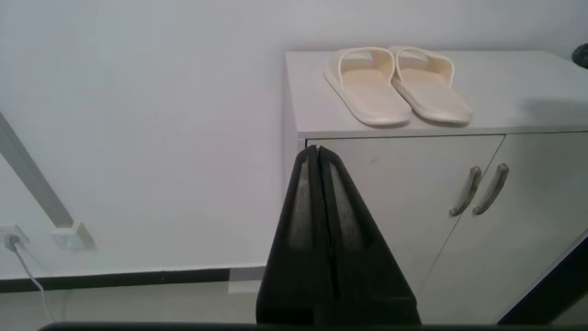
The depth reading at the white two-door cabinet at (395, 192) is 45 cm.
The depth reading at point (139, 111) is 66 cm.
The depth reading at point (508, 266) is 64 cm.
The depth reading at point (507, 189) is 48 cm.
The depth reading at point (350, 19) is 59 cm.
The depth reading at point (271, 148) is 74 cm.
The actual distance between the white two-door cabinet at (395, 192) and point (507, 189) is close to 20 cm.
